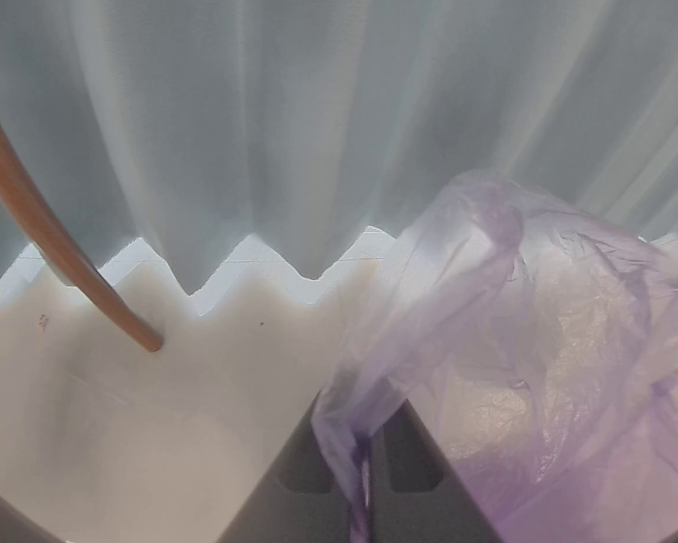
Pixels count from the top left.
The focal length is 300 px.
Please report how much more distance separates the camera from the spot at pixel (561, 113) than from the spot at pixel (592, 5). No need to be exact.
Relative to the camera, the spot at pixel (561, 113) is deeper than the spot at pixel (592, 5) by 19 cm.

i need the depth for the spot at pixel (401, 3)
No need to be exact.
In this image, the depth of the spot at pixel (401, 3) is roughly 19 cm.

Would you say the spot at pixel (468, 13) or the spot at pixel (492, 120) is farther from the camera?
Of the pair the spot at pixel (468, 13) and the spot at pixel (492, 120), the one farther out is the spot at pixel (492, 120).

